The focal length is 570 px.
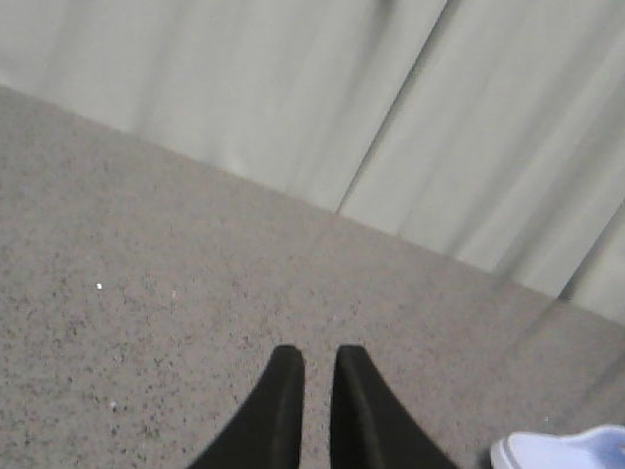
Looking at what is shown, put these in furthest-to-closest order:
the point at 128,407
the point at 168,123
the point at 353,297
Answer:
the point at 168,123 > the point at 353,297 > the point at 128,407

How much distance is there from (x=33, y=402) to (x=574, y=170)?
70.7 cm

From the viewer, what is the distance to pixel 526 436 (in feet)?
1.426

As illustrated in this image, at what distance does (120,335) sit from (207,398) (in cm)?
6.6

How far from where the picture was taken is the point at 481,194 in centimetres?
74.9

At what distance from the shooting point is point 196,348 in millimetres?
377

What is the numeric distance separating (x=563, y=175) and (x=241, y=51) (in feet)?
1.530

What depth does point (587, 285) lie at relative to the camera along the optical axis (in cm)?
87.4

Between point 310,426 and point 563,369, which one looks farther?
point 563,369

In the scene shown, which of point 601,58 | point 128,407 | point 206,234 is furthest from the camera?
point 601,58

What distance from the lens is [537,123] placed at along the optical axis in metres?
0.711

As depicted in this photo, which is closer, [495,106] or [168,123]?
[168,123]

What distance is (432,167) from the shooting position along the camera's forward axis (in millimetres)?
707

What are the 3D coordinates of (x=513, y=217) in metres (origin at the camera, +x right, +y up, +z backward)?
(0.272, 0.024, -0.773)

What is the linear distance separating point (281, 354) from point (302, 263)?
44.8 cm

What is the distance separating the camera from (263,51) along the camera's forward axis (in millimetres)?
591

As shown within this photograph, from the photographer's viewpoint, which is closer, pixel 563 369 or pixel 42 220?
pixel 42 220

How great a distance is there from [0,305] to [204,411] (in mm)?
129

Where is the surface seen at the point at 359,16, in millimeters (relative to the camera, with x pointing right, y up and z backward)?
(48, 226, -594)

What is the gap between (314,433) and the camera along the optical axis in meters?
0.362

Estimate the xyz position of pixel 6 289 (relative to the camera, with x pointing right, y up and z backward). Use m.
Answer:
(-0.179, -0.032, -0.343)

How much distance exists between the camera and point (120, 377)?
32.5 cm

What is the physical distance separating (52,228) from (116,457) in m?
0.197
